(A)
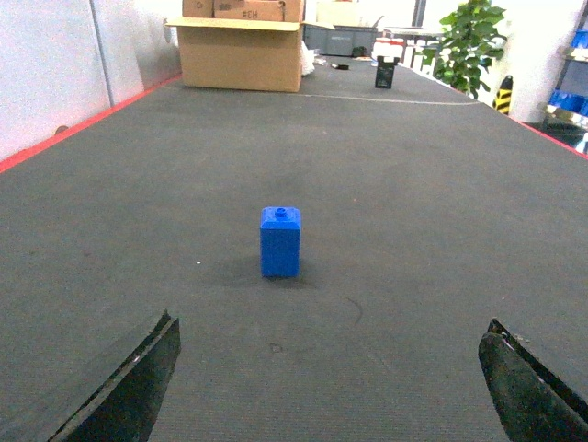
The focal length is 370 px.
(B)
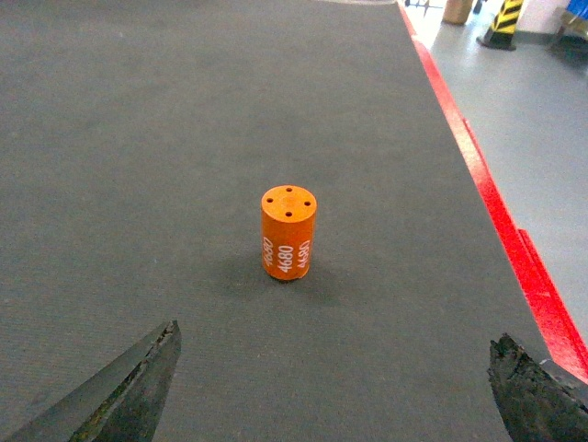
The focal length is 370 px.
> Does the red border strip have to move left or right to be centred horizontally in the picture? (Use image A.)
right
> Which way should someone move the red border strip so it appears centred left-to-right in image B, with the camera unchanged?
left
